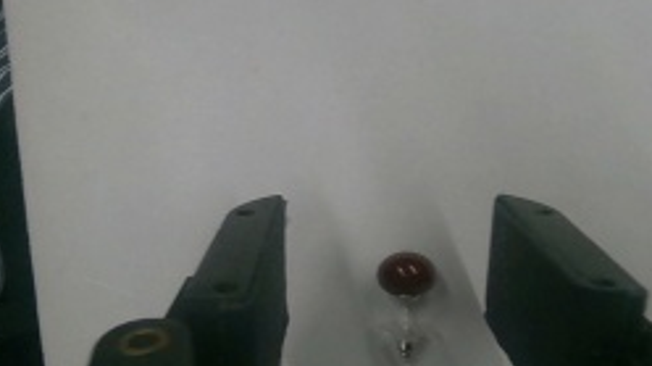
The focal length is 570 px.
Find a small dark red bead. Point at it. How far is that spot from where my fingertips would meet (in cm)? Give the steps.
Where the fingertips would meet: pixel (372, 238), depth ≈ 11.2 cm
Small dark red bead: pixel (408, 275), depth ≈ 11.1 cm
Forward = object depth − fingertip depth = 11.1 − 11.2 = -0.1 cm
Right of the fingertips ≈ 0.7 cm
Down from the fingertips ≈ 0.7 cm
Straight-line distance = √(forward² + right² + down²) = √((-0.1)² + 0.7² + 0.7²) = 1.0 cm
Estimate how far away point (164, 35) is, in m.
0.144
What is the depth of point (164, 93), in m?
0.138
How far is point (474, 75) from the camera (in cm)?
13.5
